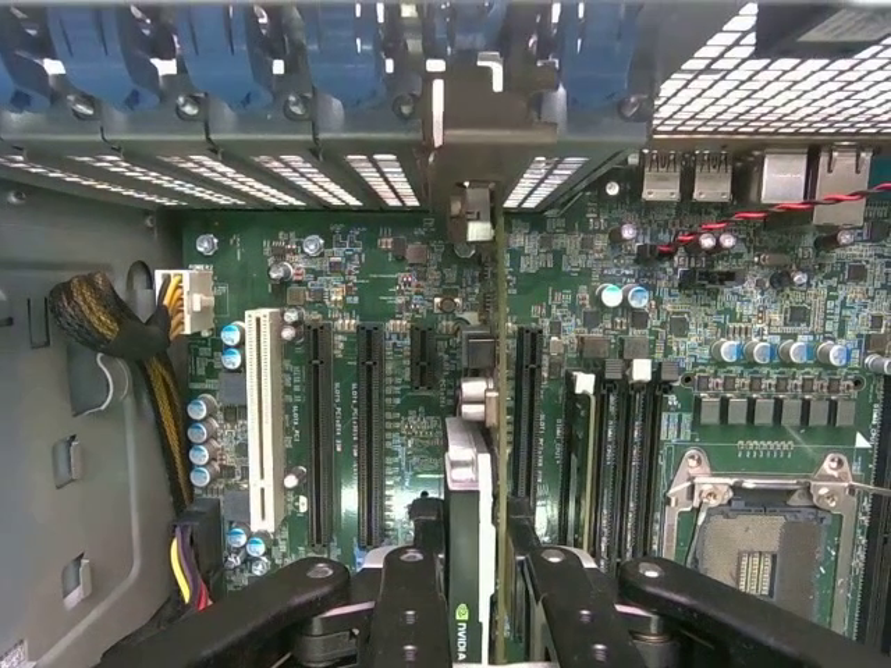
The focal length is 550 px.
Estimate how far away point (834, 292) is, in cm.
21.1
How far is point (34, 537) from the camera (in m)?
0.15
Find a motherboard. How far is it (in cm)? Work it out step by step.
Pixel: (688, 388)
Edges: (190, 361), (880, 414)
Size in pixels = sqrt((880 - 190)^2 + (414 - 361)^2) = 692 px
True size: about 27.7 cm
Distance from the camera = focal length * true size / size in pixels = 550 * 27.7 / 692 = 22.0 cm
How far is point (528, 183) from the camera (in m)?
0.15
